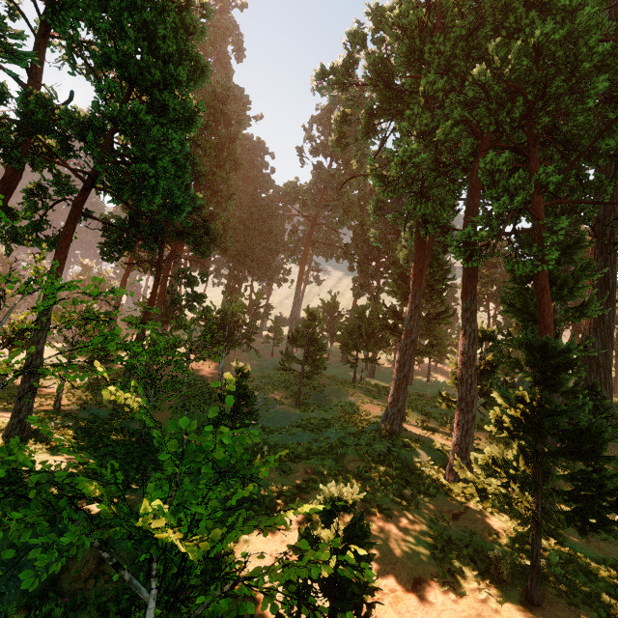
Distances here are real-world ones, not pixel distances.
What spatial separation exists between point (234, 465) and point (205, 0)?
22.1 meters

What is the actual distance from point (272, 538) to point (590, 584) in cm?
821

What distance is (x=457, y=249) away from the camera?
9805mm

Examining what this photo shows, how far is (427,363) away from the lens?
198ft

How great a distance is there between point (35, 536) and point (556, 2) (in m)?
21.8

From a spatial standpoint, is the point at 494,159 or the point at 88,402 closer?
the point at 494,159

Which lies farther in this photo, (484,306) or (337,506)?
(484,306)

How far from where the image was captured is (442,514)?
404 inches

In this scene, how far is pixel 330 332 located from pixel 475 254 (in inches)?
1614

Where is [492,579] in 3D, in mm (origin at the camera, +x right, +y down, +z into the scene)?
(4630, 6817, 7777)

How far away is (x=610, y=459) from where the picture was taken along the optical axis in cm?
687

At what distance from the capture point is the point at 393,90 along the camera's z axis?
53.5 ft

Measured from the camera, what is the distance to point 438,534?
30.4 ft

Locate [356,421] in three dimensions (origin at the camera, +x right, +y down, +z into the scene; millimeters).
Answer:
(3132, 7372, 20250)

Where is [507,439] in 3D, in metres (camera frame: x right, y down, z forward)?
(11.85, 7.81, 18.45)

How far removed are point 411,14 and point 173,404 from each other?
29.2 m

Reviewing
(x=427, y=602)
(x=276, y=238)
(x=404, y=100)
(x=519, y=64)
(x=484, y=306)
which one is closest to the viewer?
(x=427, y=602)

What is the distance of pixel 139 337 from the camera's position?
24453 mm

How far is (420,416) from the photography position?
21.1m

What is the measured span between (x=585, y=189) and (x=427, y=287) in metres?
18.0

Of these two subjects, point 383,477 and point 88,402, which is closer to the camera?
point 383,477

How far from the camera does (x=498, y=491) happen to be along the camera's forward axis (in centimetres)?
792

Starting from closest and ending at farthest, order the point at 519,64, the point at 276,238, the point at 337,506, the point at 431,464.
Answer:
the point at 337,506 → the point at 519,64 → the point at 431,464 → the point at 276,238
